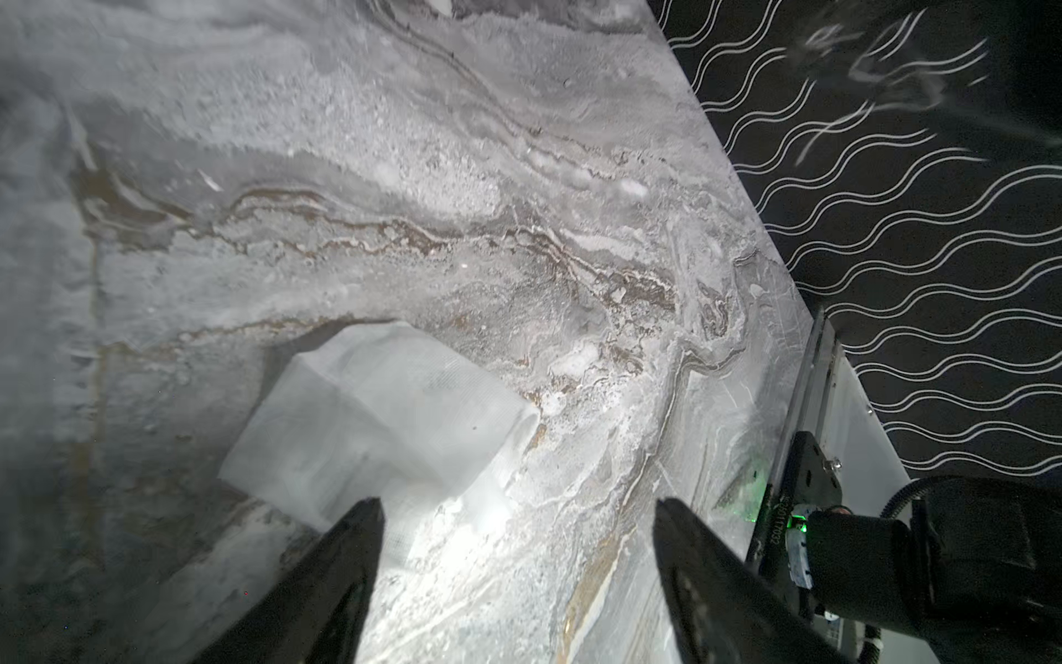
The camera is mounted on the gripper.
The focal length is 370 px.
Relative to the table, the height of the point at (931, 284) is 4 in.
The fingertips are 3 in off the table.
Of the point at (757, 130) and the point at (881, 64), the point at (881, 64) is higher.
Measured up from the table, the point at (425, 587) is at 0 in.
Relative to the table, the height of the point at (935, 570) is 3 in.
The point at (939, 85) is 6 in above the table.
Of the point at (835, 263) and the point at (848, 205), the point at (835, 263) is lower.
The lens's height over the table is 6 in.
